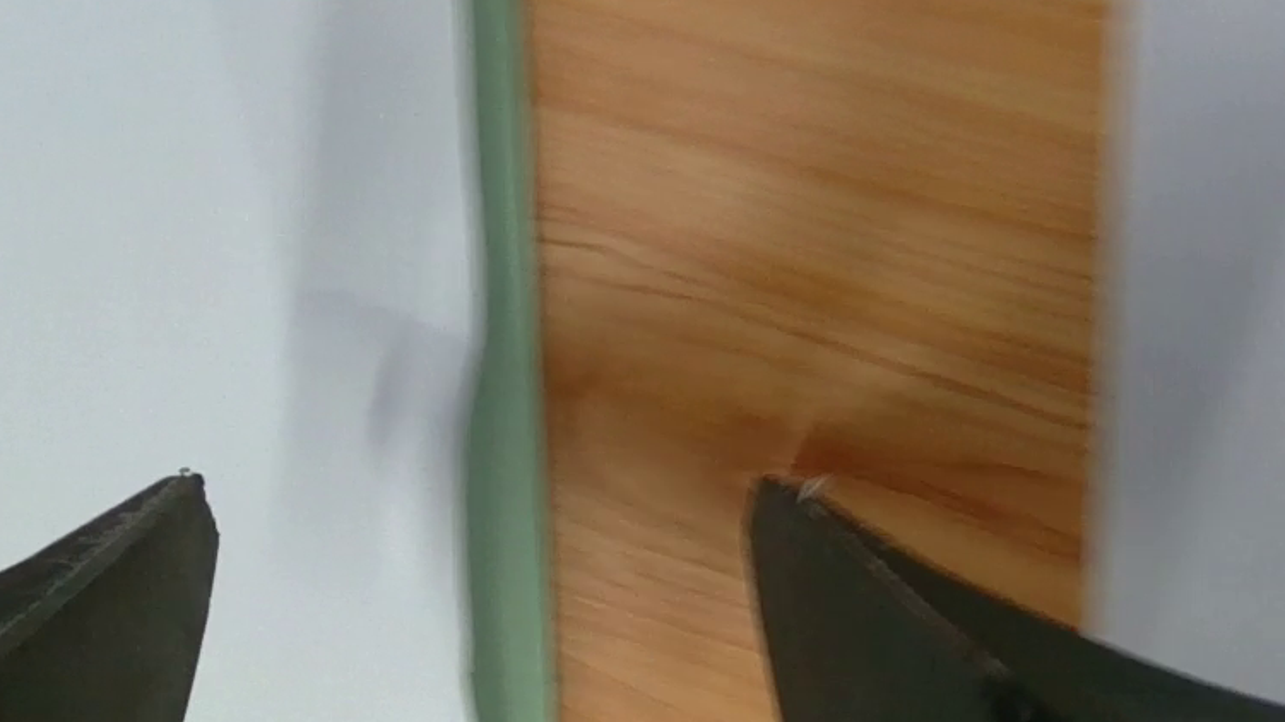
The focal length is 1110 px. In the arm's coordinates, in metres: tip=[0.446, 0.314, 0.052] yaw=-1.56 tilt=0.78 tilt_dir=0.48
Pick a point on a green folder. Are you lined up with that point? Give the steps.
Green folder: at (512, 411)
Where the gripper would land if lowered vertically: (551, 457)
Gap right in the image ≈ -0.007 m
Gap up in the image ≈ 0.007 m
Image right, in the arm's axes = (cos(yaw), sin(yaw)) = (cos(-1.56), sin(-1.56)) = (0.011, -1.000)
Image up, in the arm's axes = (-sin(yaw), cos(yaw)) = (1.000, 0.011)
Move = gap right × image right + gap up × image up = -0.007 × (0.011, -1.000) + 0.007 × (1.000, 0.011) = (0.007, 0.007) m
Goal = tip + move = (0.446, 0.314) + (0.007, 0.007) = (0.453, 0.321) m
Distance to move = √(0.007² + 0.007²) = 0.010 m
Lined up (within 0.02 m)? 0.010 < 0.02, so yes
